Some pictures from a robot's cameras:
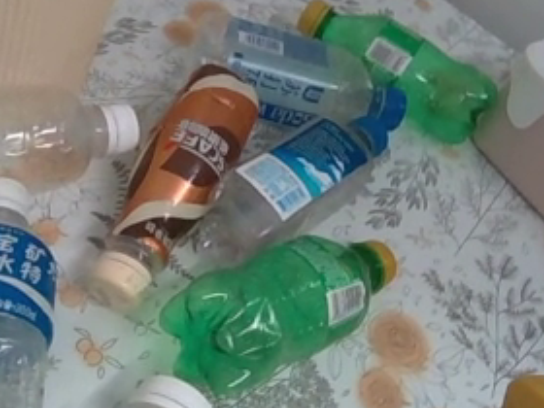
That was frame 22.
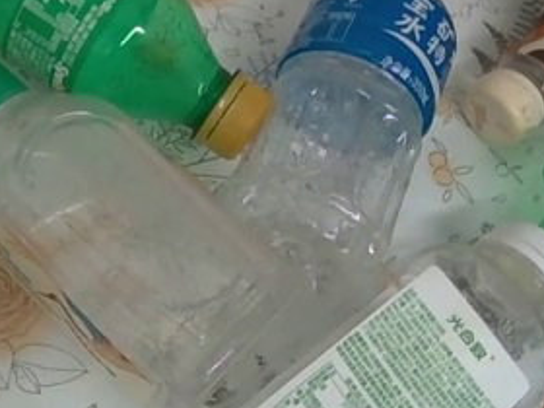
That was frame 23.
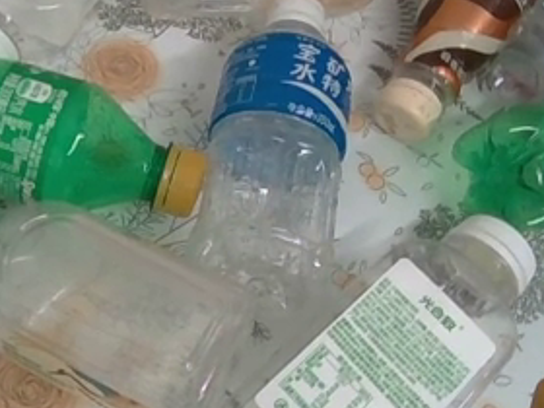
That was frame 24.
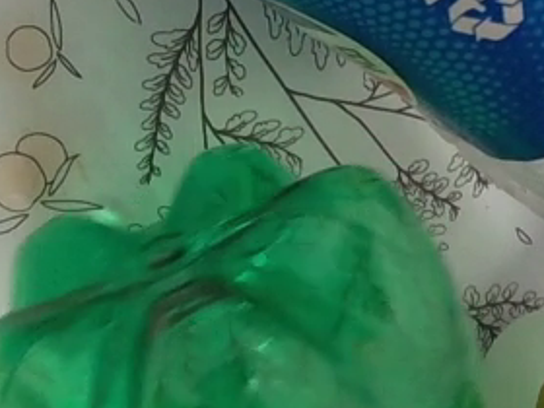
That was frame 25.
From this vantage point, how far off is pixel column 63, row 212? It's roughly 11.8 cm from the lens.
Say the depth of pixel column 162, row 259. 11.9 cm, roughly.
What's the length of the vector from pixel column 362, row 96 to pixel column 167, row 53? Best guess: 3.4 cm.
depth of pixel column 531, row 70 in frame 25 Estimated at 7.7 cm.
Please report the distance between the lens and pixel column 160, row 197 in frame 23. Close to 23.8 cm.
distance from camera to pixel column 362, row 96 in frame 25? About 12.9 cm.
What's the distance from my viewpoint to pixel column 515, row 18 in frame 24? I'd say 41.7 cm.
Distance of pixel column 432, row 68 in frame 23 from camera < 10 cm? nope
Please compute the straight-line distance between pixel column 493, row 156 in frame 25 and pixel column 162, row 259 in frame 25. I'd say 5.3 cm.
